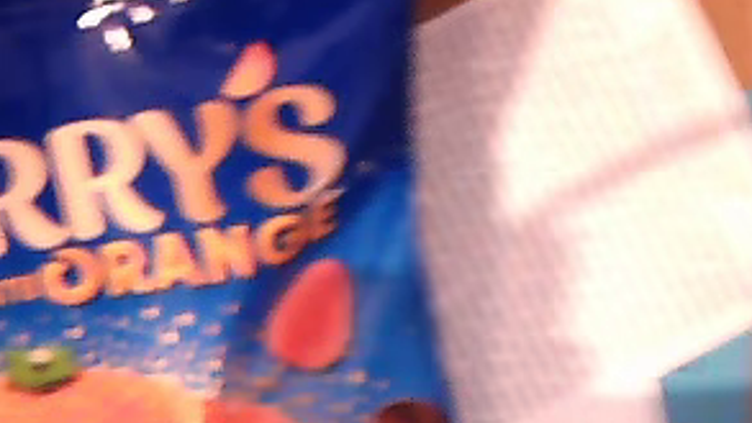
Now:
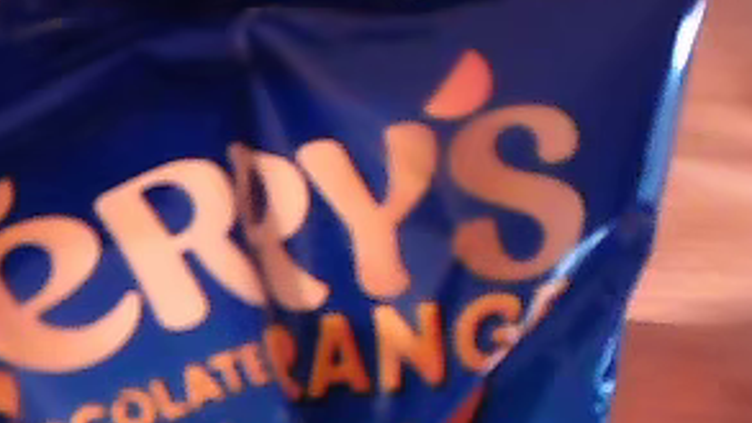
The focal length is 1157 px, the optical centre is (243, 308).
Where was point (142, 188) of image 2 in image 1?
moved
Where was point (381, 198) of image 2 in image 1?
moved
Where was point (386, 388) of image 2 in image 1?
moved
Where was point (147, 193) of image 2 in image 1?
moved
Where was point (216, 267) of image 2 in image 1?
moved
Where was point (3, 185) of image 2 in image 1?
moved
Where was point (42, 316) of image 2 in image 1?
moved
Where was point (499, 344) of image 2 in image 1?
moved
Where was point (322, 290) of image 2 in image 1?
moved
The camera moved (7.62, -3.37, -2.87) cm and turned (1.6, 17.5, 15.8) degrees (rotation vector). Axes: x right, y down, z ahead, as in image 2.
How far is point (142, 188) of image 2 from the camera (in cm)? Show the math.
Match in image 1: it moved, so can't triangulate
Depth by eye ≈ 10.4 cm
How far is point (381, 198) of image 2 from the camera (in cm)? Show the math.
Match in image 1: it moved, so can't triangulate
Depth by eye ≈ 10.7 cm
